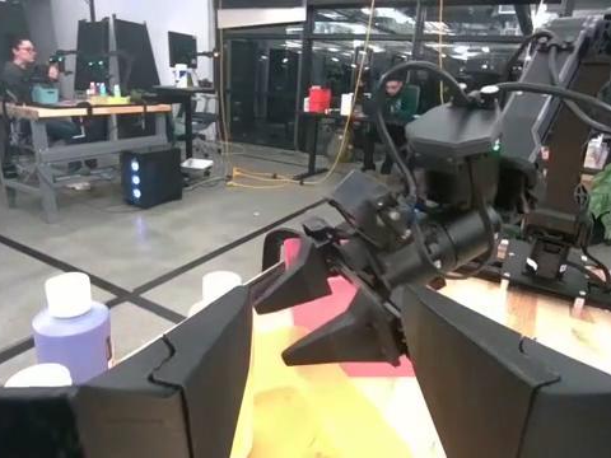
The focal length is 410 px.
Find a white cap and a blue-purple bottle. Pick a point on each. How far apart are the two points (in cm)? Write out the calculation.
White cap: pixel (69, 298), depth: about 28.1 cm
Blue-purple bottle: pixel (71, 325), depth: about 28.0 cm
Difference in the image plane: about 1.8 cm
Depth difference = 28.1 - 28.0 = 0.1 cm
Total distance = sqrt(difference in the image plane^2 + depth difference^2) = sqrt(1.8^2 + 0.1^2) = 1.8 cm
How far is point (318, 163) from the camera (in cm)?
518.7
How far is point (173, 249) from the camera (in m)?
2.873
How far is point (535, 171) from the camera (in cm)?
33.7
